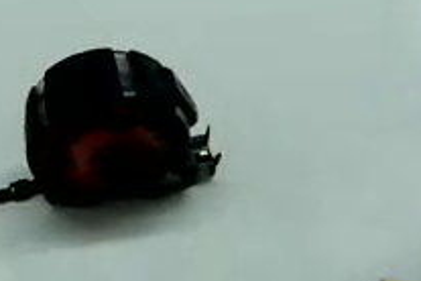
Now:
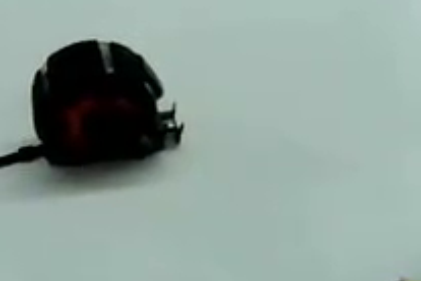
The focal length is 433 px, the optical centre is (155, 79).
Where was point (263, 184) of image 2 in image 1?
[311, 225]
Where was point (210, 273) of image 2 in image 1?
out of view
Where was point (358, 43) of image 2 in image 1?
[405, 45]
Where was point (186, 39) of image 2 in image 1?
[214, 39]
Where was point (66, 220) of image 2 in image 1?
[70, 278]
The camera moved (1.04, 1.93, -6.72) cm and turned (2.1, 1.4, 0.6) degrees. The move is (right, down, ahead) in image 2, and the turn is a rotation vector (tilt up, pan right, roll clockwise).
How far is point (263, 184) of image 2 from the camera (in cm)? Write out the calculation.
Match in image 1: (311, 225)
Lens distortion: too large to triangulate
Depth: about 30.8 cm
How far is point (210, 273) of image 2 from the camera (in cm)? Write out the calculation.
Match in image 1: out of view, so can't triangulate
Depth: about 24.9 cm
